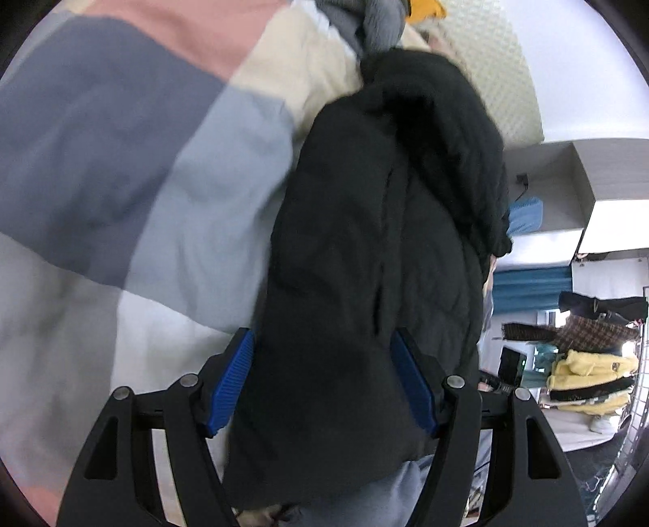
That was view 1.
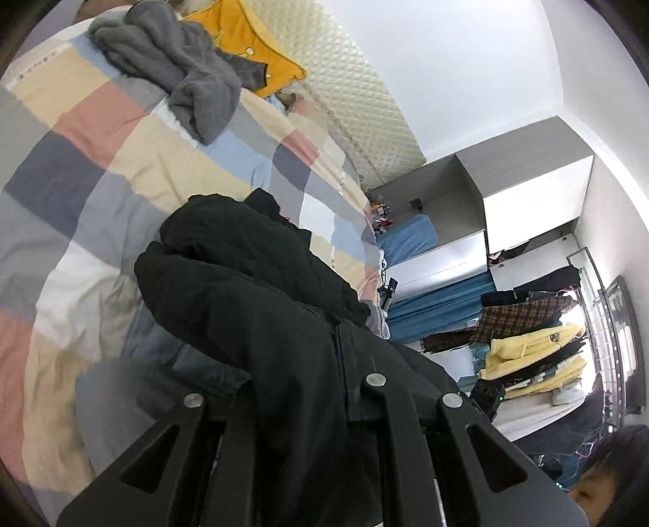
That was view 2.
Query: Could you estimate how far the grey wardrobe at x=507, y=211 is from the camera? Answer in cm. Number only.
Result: 124.5
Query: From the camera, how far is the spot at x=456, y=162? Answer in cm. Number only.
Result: 145.4
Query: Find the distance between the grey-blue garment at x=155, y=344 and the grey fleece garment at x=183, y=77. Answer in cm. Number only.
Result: 63.9
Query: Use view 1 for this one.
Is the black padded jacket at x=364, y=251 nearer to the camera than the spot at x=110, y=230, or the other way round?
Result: spot at x=110, y=230
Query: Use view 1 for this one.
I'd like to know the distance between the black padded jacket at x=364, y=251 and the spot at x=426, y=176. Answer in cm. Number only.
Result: 18.1
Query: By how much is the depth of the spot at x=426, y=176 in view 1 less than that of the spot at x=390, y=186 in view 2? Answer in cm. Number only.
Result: 140.7
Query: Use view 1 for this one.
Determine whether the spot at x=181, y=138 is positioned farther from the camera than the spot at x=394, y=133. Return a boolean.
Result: false
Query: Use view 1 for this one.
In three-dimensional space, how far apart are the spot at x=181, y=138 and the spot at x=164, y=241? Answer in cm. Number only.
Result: 6.1
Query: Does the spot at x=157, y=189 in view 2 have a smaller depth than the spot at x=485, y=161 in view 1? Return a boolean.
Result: false
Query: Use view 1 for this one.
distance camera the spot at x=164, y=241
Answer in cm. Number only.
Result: 11.1
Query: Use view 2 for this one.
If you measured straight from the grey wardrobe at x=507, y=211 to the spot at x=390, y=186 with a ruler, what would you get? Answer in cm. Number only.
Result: 85.0
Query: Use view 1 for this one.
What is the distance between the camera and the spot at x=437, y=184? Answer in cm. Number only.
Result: 27.5
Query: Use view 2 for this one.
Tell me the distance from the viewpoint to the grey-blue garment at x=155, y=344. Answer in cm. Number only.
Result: 28.3
